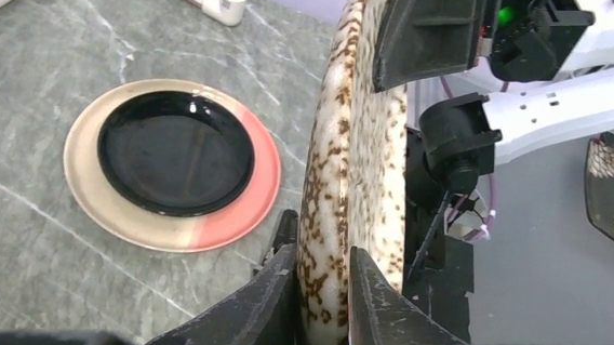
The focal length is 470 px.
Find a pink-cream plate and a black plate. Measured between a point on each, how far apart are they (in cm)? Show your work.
Pink-cream plate: pixel (251, 183), depth ≈ 49.7 cm
Black plate: pixel (173, 151), depth ≈ 47.8 cm
Difference across the image ≈ 8.3 cm
Depth difference = 49.7 - 47.8 = 1.9 cm
Distance = √(difference across the image² + depth difference²) = √(8.3² + 1.9²) = 8.5 cm
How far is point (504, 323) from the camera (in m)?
0.55
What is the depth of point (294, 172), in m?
0.54
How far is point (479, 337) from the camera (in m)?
0.52
